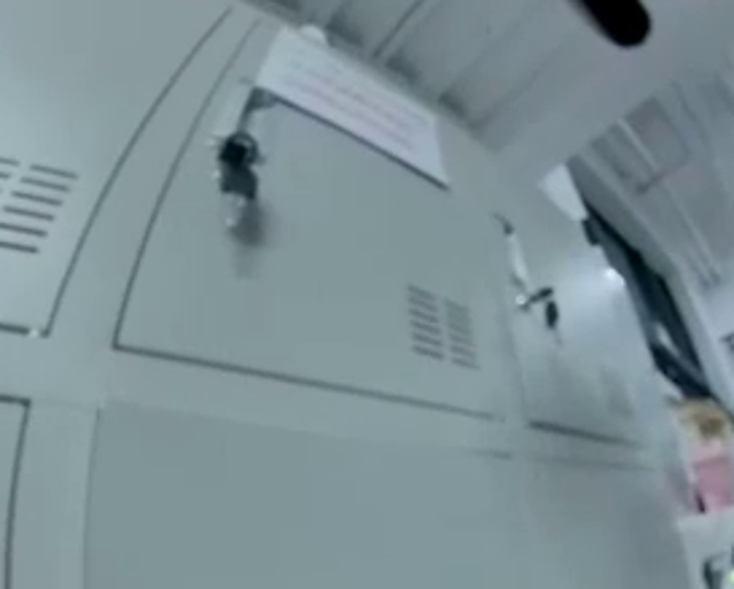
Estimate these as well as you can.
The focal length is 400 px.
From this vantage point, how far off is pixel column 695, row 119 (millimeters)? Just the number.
3641
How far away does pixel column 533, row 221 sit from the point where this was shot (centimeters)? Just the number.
55.8
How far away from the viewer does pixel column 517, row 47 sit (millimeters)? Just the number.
1433
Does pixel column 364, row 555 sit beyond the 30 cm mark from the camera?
No
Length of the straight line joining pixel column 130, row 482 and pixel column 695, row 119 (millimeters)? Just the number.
5437
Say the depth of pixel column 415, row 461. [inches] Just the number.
9.0
